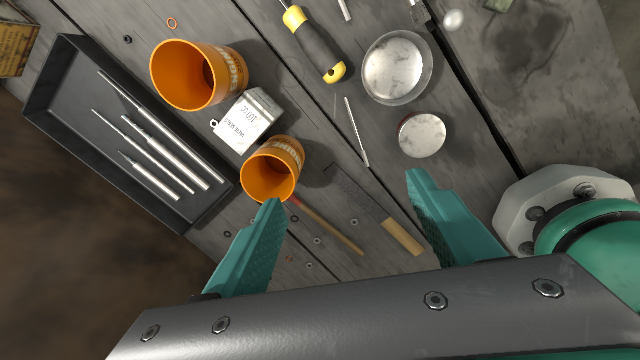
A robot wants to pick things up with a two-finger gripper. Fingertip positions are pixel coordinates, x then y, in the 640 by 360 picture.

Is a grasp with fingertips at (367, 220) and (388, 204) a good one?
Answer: Yes

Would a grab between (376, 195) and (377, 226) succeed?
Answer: No

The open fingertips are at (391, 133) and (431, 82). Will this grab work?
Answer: No

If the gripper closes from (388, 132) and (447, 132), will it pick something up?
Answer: Yes

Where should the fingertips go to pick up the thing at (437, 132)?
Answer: [[395, 152], [441, 110]]

